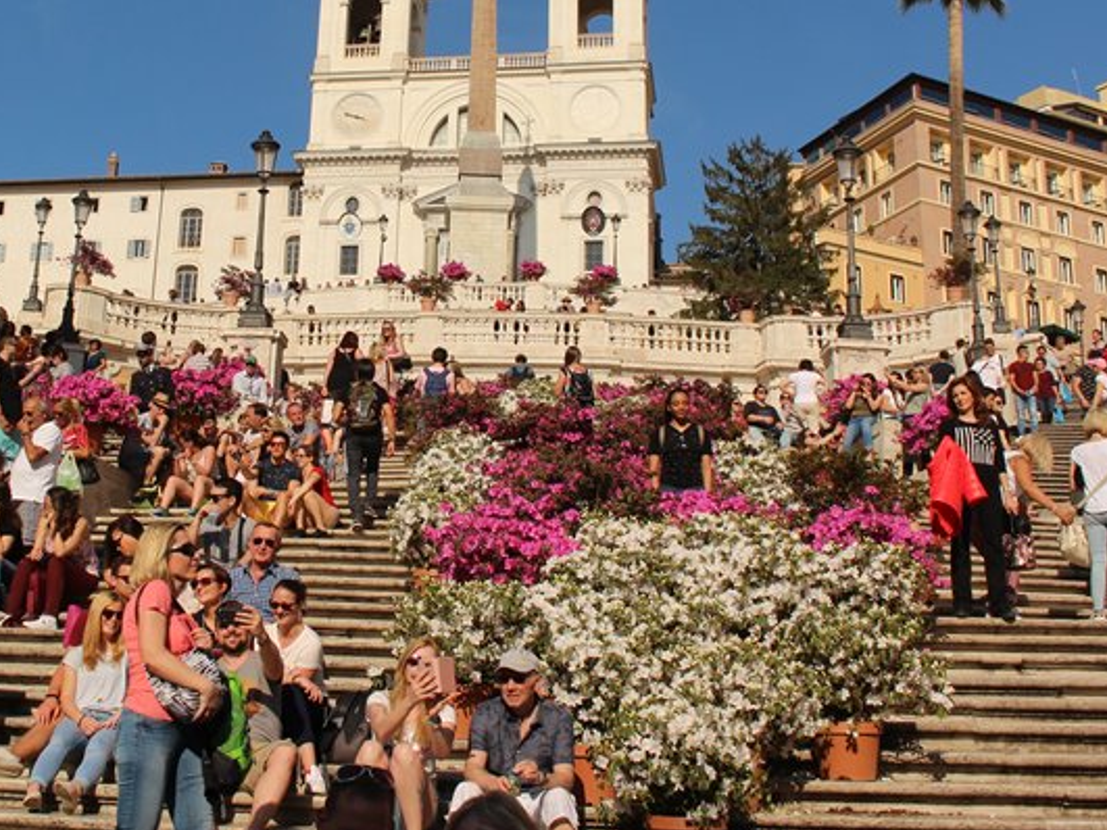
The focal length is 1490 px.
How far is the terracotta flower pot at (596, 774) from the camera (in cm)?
887.5
